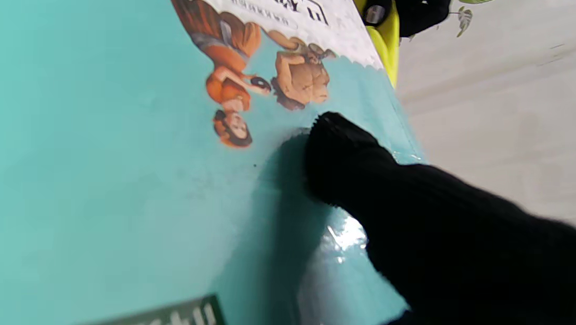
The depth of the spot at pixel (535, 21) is 65cm.
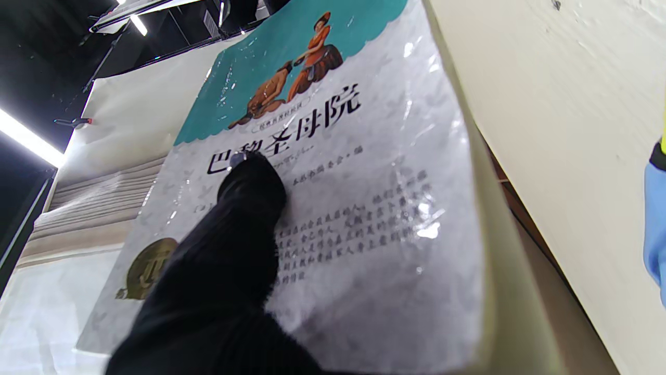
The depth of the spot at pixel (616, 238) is 29cm.
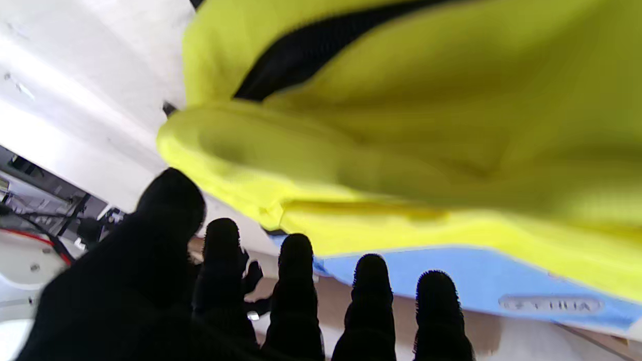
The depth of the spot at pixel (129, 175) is 54cm.
